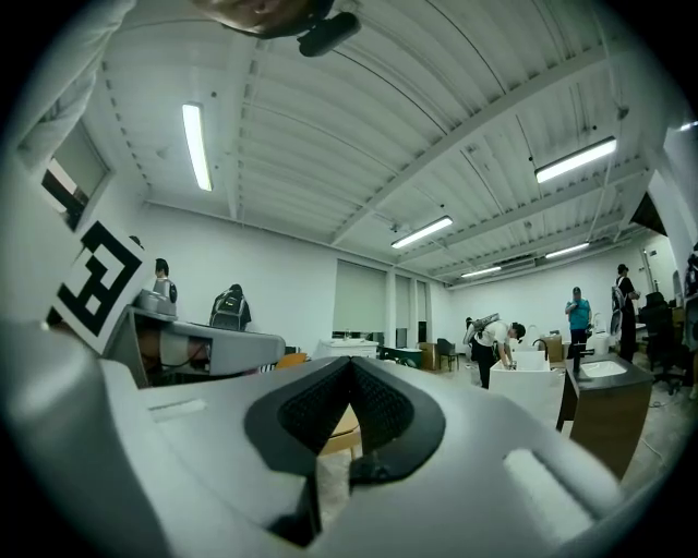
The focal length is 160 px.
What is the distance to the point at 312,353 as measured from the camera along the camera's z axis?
2.77 m

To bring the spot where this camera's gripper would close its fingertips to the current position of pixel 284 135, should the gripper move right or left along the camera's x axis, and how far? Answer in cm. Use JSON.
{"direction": "left", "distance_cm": 66.4}

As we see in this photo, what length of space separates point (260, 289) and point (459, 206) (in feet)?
11.28

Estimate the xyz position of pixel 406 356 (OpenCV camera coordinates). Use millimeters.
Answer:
(1093, 1563, 3020)

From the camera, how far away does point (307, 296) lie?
2.97m

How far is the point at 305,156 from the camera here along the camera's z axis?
5.075 ft

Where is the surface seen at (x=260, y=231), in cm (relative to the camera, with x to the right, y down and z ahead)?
(-168.0, -86.5, 277.2)

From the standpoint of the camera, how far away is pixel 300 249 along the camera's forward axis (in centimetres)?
310.4

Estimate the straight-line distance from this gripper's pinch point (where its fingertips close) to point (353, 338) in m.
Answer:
3.53

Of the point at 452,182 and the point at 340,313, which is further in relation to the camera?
the point at 340,313

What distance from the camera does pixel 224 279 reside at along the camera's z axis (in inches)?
91.55

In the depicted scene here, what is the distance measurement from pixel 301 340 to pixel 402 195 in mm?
2810

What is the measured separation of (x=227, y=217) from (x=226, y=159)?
1.27 meters

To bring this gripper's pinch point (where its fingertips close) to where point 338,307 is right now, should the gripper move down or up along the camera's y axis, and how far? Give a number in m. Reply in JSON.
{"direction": "down", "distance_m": 0.552}

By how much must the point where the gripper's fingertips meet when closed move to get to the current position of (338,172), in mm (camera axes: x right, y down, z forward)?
(-142, -1312, 1665)

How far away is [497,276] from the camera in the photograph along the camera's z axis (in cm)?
371.9

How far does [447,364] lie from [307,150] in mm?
5067

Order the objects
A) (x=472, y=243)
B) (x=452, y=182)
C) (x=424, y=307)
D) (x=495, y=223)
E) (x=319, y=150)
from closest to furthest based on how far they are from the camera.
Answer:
(x=319, y=150) < (x=452, y=182) < (x=495, y=223) < (x=472, y=243) < (x=424, y=307)

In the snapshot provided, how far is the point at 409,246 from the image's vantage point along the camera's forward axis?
3.54m

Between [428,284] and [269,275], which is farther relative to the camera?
[428,284]

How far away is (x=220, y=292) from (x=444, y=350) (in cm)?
460.7

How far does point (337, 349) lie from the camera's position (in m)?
2.55

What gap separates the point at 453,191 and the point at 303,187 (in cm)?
198.8

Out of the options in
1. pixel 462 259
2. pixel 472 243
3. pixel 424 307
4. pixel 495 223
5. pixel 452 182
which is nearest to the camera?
pixel 452 182

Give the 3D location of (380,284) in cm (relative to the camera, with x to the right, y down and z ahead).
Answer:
(71.7, 16.5, 405.8)

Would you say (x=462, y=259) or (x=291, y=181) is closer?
(x=291, y=181)

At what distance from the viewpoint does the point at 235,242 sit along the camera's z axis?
251.1 centimetres
